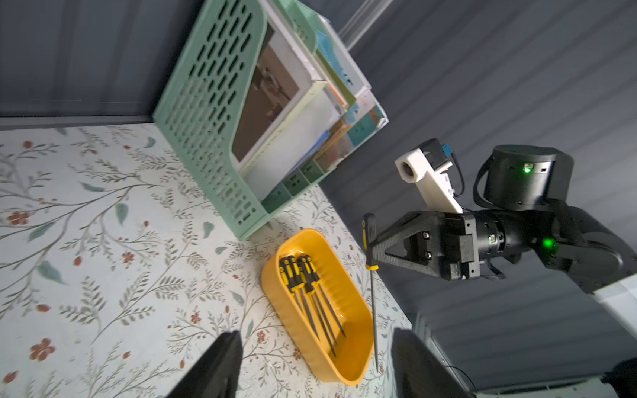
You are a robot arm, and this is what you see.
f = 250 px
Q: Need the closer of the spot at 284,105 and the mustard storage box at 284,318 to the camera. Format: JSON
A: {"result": "spot at 284,105"}
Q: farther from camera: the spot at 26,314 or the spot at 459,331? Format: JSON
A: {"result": "spot at 459,331"}
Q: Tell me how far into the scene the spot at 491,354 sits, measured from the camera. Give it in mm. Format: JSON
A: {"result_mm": 707}
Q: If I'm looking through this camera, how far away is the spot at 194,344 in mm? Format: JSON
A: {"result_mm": 315}
